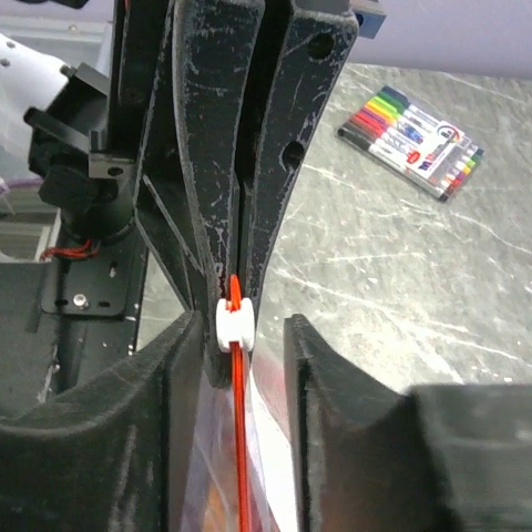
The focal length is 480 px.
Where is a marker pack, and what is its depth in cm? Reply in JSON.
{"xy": [420, 146], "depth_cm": 53.0}
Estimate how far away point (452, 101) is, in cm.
59.3
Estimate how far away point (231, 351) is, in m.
0.151
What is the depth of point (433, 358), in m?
0.423
